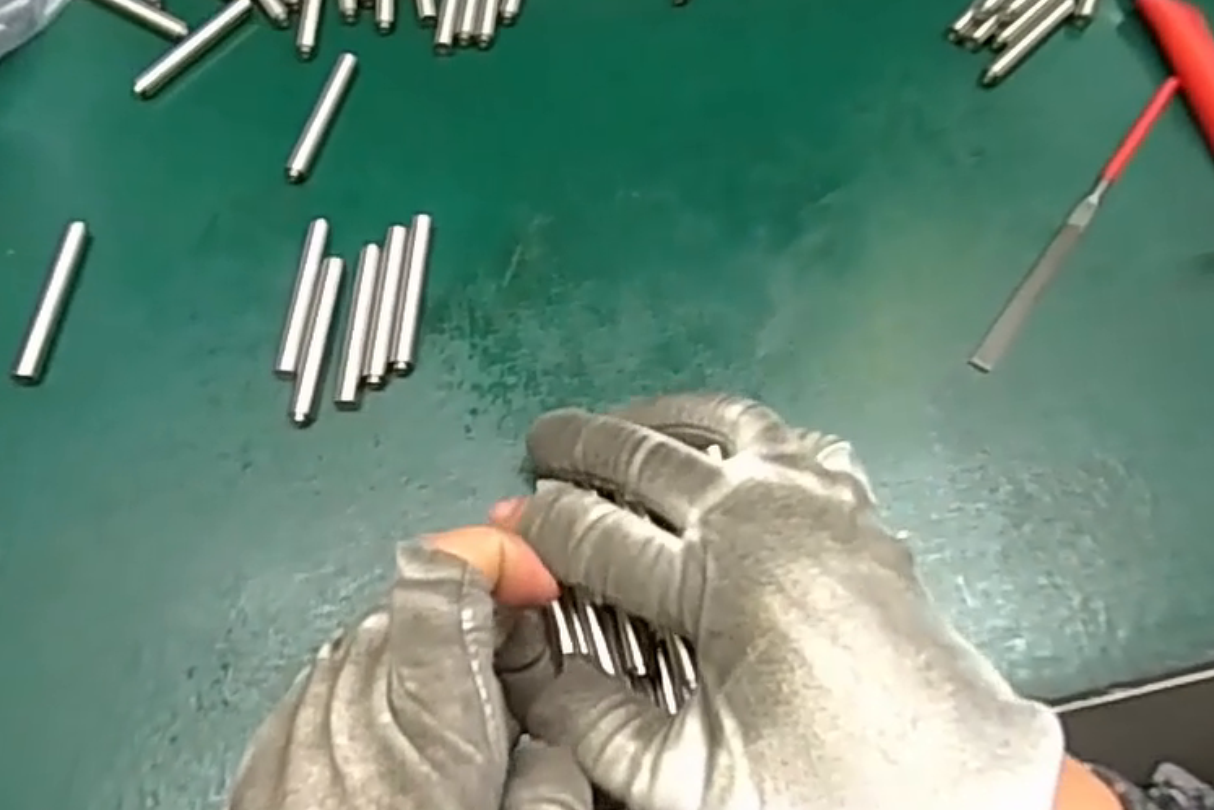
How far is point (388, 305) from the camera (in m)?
0.317
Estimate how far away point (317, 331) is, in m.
0.311
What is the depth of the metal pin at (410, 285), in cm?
32.2
